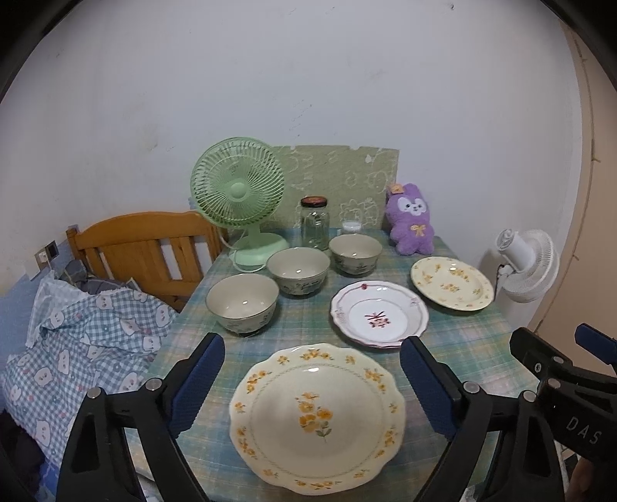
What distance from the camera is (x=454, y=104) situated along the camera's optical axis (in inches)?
19.96

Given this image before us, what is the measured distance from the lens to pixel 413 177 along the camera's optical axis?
65.1cm

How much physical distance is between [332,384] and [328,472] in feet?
0.410

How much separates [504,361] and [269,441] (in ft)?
1.284

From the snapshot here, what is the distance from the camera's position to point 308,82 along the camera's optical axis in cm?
51.3

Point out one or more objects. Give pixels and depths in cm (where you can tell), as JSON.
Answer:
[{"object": "red motif", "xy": [380, 315], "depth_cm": 41.9}, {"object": "small white pot", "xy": [350, 228], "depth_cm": 61.1}, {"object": "purple plush toy", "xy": [411, 220], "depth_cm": 60.0}, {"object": "glass jar", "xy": [315, 224]}, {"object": "green desk fan", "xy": [239, 193], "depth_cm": 45.2}, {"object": "checked tablecloth", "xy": [469, 348], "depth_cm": 33.3}]

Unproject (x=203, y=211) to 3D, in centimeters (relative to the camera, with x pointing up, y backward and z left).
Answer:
(12.7, -47.8, 23.8)

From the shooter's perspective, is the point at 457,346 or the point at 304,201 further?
the point at 304,201

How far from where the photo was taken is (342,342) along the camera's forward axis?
373 mm

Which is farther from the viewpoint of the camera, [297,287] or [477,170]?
[477,170]

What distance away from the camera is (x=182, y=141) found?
58.9 cm

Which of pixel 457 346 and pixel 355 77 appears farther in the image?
pixel 355 77

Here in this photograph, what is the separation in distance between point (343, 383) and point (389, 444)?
110 millimetres

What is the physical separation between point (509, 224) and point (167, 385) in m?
1.084

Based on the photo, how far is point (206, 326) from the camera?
40.7 centimetres

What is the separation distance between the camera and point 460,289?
0.472m

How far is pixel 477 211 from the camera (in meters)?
0.687

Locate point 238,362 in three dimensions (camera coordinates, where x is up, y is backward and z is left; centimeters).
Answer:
(-14.7, -34.0, 11.4)
